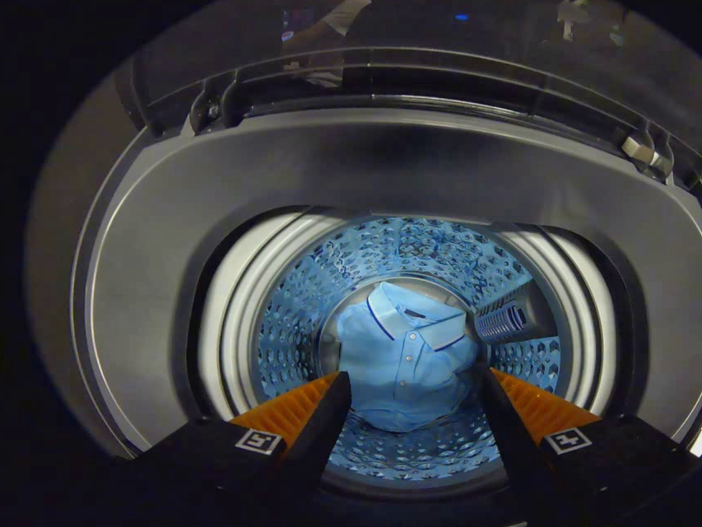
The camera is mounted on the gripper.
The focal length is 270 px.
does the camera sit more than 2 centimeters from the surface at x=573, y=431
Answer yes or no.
Yes

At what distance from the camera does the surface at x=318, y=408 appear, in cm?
~11.0 centimeters

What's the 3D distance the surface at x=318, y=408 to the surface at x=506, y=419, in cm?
~8.7 centimeters

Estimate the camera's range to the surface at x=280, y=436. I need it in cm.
~7.5 centimeters

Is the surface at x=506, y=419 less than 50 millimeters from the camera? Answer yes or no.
No

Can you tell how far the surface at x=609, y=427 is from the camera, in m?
~0.040 meters

